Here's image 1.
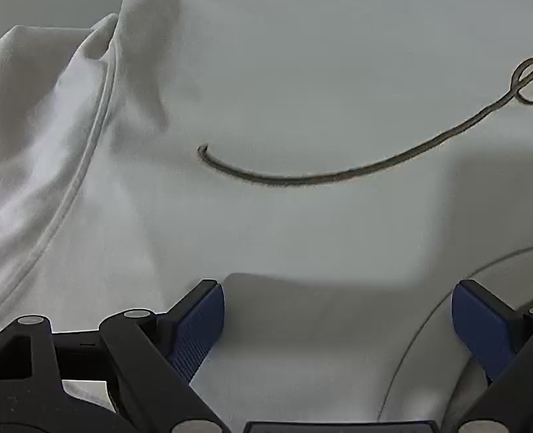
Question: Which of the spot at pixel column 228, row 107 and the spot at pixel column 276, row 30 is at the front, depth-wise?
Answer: The spot at pixel column 228, row 107

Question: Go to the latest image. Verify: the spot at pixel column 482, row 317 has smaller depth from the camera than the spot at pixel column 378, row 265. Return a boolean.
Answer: True

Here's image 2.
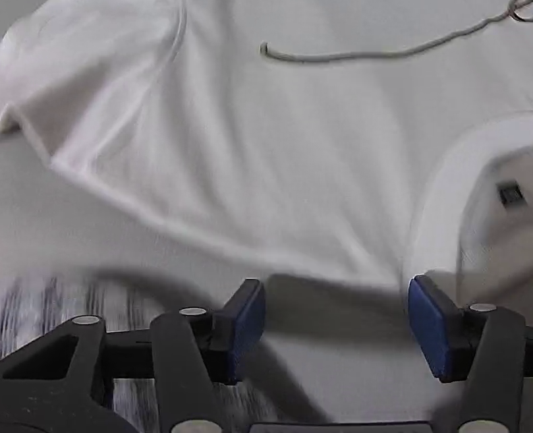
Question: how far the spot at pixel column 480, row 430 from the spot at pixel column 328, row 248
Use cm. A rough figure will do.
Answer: 12cm

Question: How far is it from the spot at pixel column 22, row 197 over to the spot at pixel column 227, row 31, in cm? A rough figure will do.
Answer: 14cm

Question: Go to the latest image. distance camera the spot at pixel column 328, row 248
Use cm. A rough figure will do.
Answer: 18cm

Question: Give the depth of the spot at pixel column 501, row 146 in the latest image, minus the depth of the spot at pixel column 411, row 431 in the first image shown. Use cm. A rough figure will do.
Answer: 13cm

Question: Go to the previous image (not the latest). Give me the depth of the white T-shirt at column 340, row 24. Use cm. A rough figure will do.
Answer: 25cm

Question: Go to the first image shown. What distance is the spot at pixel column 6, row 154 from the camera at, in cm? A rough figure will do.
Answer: 19cm

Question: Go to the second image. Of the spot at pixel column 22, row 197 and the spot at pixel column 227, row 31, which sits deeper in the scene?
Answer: The spot at pixel column 227, row 31

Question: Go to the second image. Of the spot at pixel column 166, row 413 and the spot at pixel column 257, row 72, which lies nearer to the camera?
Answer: The spot at pixel column 166, row 413

